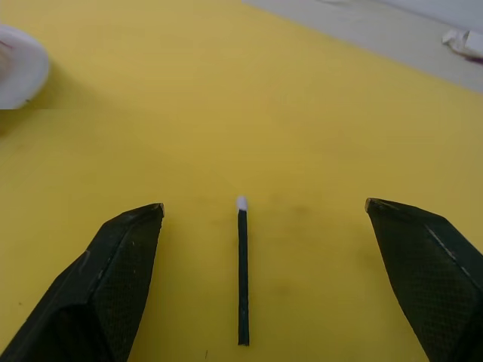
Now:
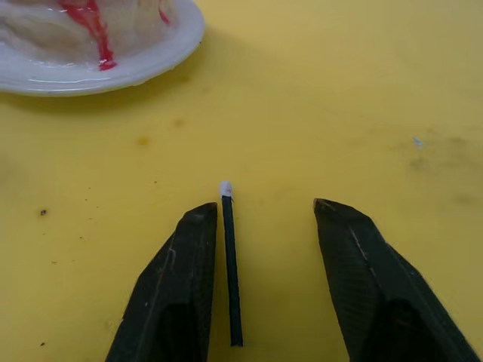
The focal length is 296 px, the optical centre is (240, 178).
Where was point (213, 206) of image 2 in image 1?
on the gripper
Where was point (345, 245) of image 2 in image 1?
on the gripper
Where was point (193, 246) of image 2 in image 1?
on the gripper
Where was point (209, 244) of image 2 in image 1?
on the gripper
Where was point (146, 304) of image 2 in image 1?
on the gripper
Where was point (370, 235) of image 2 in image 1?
on the gripper
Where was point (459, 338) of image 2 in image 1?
on the gripper
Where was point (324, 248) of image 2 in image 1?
on the gripper
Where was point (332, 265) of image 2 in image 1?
on the gripper
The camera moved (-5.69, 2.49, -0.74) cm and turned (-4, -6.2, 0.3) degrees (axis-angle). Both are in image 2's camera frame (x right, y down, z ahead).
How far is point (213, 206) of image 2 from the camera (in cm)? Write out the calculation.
Same point in image 1: it moves with the camera, so can't triangulate
Depth by eye ~ 9.1 cm
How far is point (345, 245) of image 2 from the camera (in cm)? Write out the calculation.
Same point in image 1: it moves with the camera, so can't triangulate
Depth by eye ~ 7.4 cm
